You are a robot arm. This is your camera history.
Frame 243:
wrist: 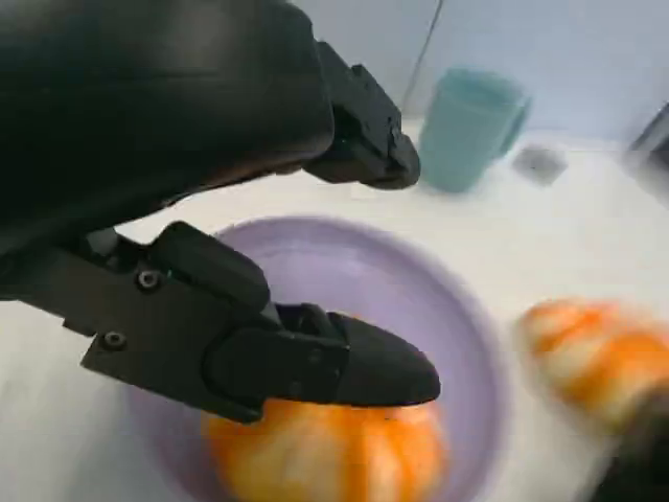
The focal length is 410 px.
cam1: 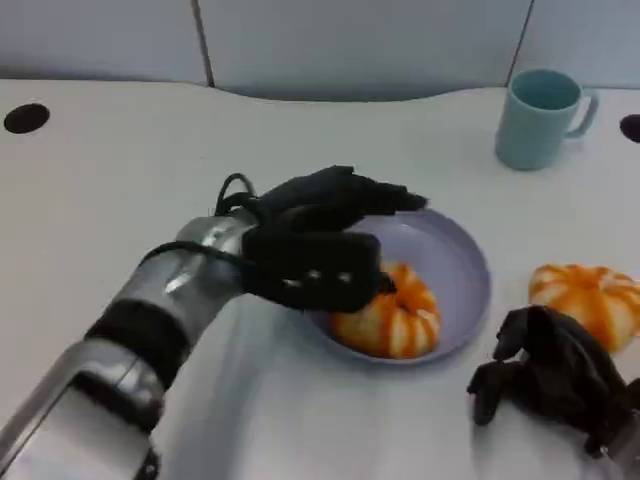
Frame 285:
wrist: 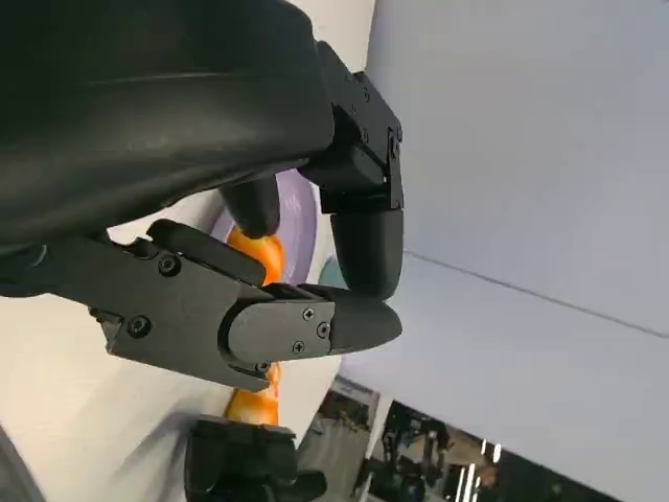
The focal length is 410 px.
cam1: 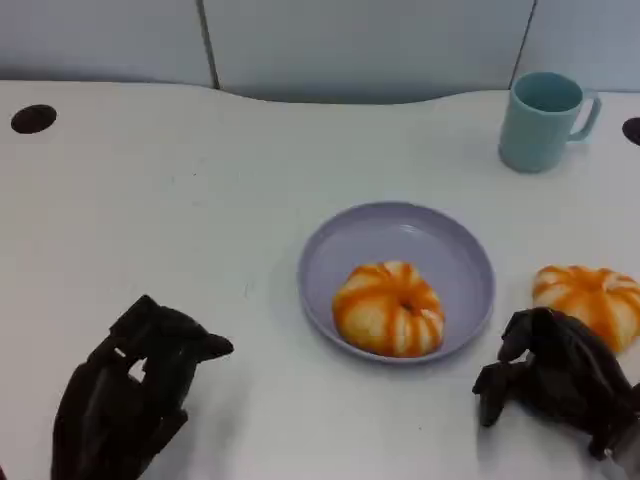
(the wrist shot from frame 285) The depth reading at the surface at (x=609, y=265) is 54.2 cm.
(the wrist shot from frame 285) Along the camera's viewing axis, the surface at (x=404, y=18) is 51.4 cm out.
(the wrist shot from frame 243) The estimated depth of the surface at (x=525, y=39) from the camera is 42.6 cm.
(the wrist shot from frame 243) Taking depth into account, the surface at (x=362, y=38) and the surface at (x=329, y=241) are 24.0 cm apart.
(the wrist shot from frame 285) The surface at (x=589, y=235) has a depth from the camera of 53.5 cm.
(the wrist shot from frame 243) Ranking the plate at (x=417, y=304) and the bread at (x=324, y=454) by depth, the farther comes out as the plate.
